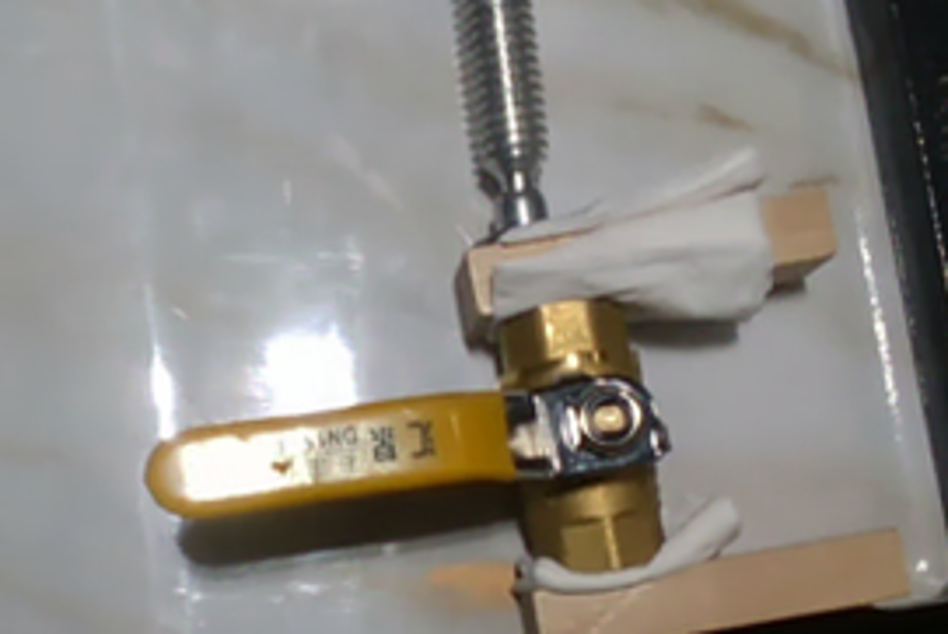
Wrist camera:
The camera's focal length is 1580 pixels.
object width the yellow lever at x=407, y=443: 1.5 cm.
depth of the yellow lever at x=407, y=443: 28.5 cm.
